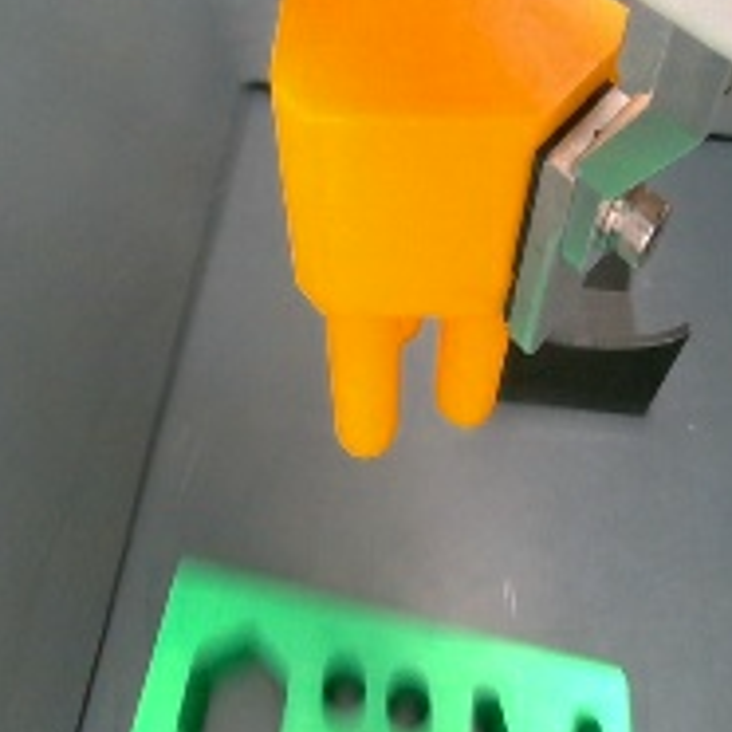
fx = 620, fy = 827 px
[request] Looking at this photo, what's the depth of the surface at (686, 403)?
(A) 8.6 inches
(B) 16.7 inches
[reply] B
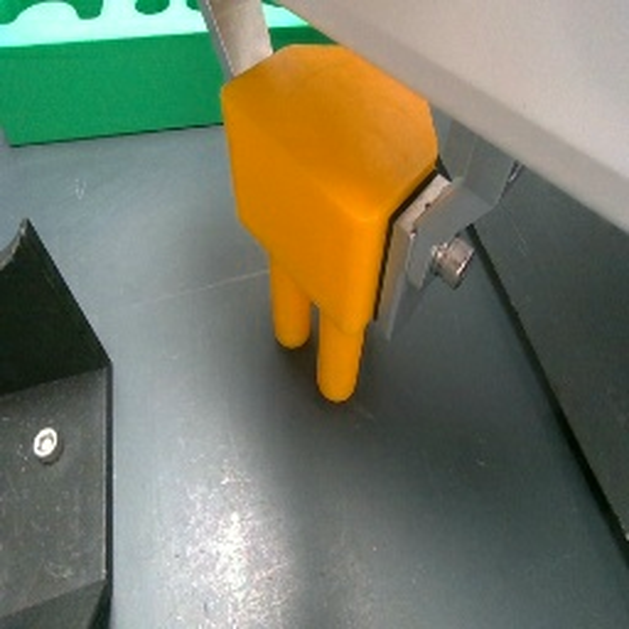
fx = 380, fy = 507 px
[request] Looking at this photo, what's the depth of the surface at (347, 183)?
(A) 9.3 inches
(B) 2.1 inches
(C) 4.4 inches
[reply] C
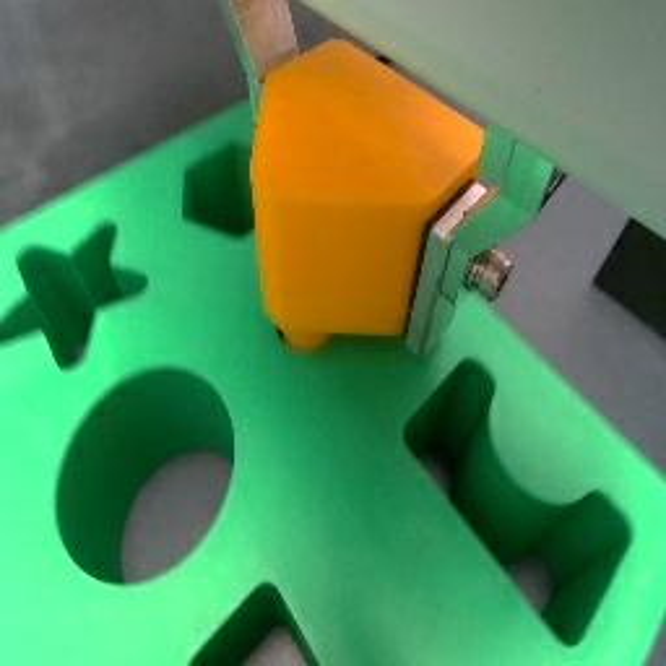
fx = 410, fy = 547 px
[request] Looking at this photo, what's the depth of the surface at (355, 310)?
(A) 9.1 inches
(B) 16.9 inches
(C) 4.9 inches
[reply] C
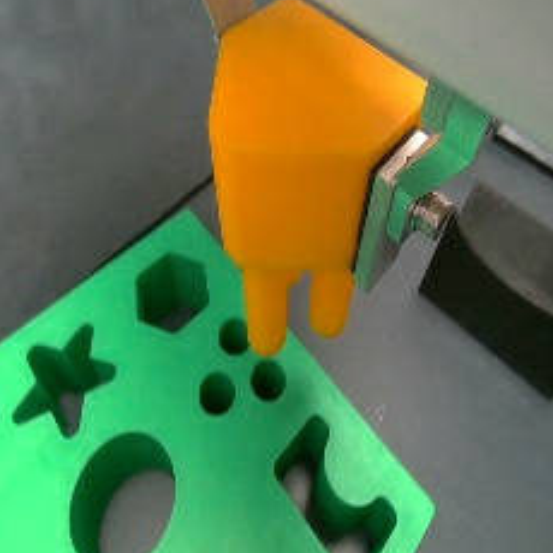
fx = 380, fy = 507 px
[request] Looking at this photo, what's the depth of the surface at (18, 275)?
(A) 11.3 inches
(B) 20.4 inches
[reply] A
